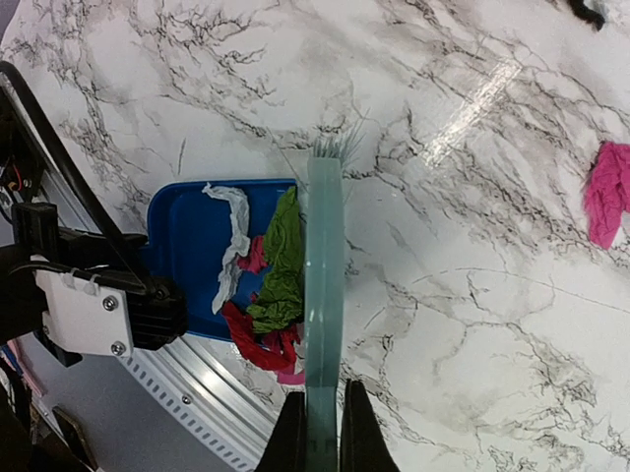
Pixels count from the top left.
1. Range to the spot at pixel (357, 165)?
around 21 centimetres
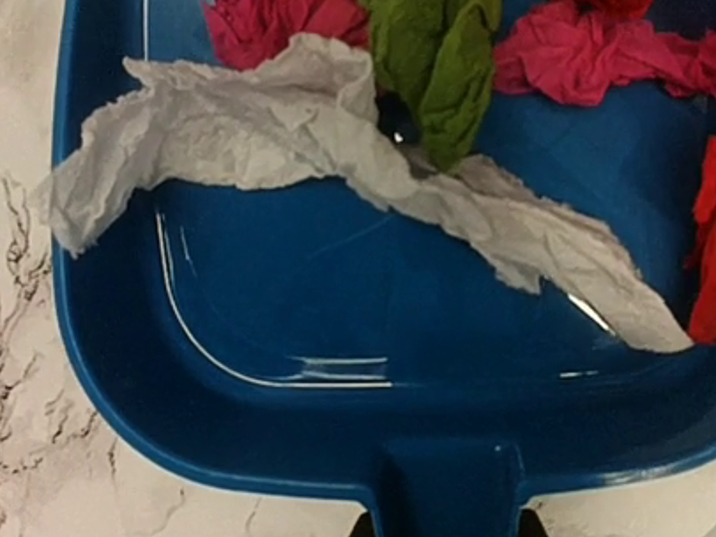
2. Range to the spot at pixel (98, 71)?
around 9 centimetres
